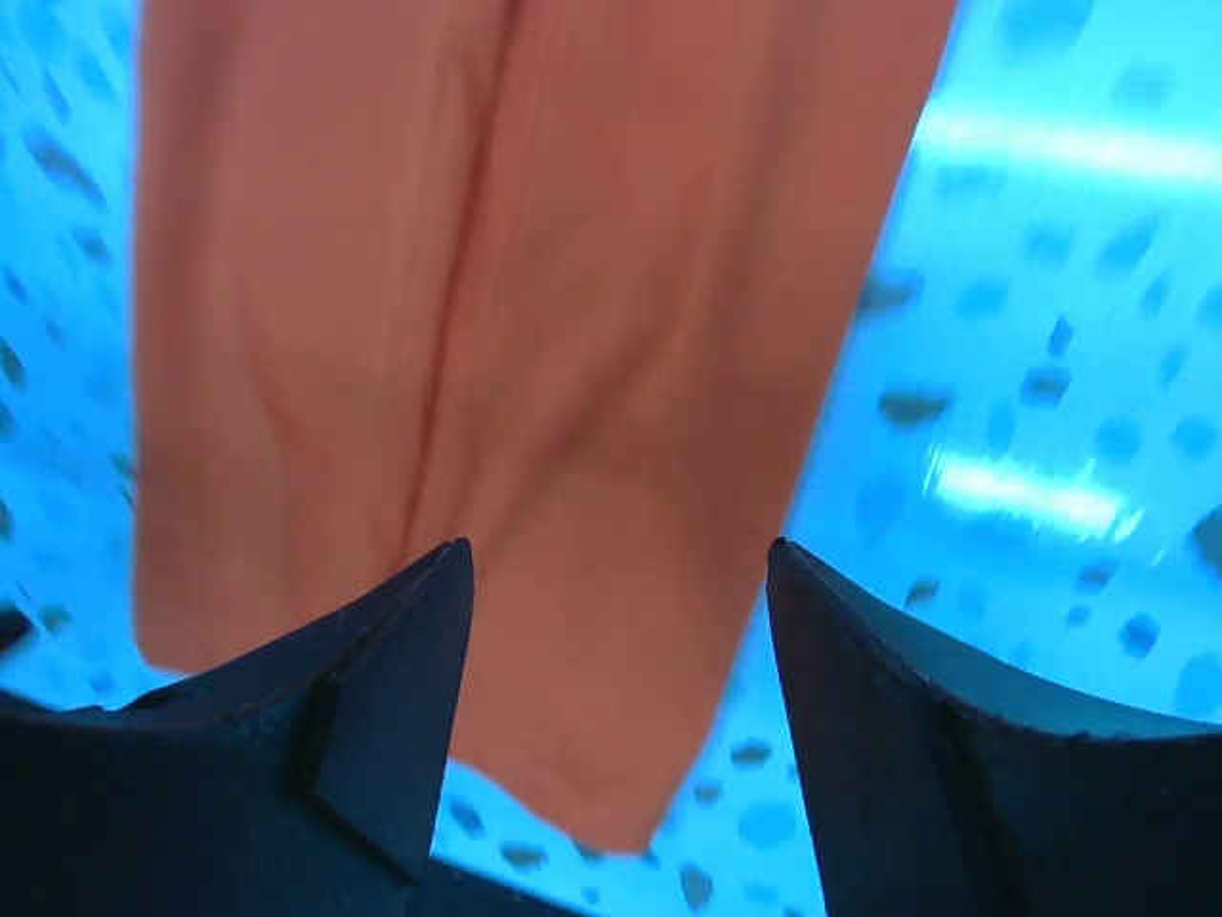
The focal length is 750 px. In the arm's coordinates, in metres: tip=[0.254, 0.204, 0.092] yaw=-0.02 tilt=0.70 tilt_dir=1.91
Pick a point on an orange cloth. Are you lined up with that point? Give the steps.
Orange cloth: at (499, 272)
Spot straight below the gripper: (698, 473)
Error right in the image: about -0.060 m
Error up in the image: about 0.058 m
Image right, in the arm's axes = (cos(yaw), sin(yaw)) = (cos(-0.02), sin(-0.02)) = (1.000, -0.020)
Image up, in the arm's axes = (-sin(yaw), cos(yaw)) = (0.020, 1.000)
Move = error right * image right + error up * image up = -0.060 * (1.000, -0.020) + 0.058 * (0.020, 1.000) = (-0.059, 0.059) m
New position = tip + move = (0.254, 0.204) + (-0.059, 0.059) = (0.195, 0.263) m
Distance to move = sqrt((-0.059)^2 + 0.059^2) = 0.083 m
Lined up (within 0.02 m)? 0.083 >= 0.02, so no
